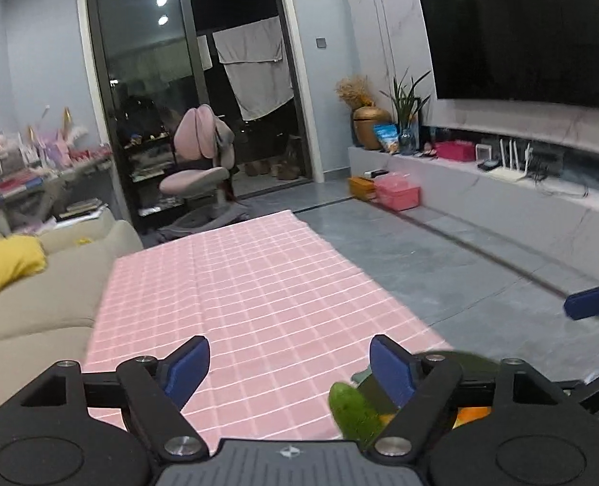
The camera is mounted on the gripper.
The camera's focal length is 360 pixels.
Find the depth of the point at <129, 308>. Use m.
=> Estimated at 0.746m.
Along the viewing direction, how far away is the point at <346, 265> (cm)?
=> Roughly 77.0cm from the viewpoint.
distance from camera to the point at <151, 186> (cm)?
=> 274.4cm or so.
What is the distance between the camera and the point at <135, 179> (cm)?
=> It's 260.9cm away.
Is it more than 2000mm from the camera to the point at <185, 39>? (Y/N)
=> Y
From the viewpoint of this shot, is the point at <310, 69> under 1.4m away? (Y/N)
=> N
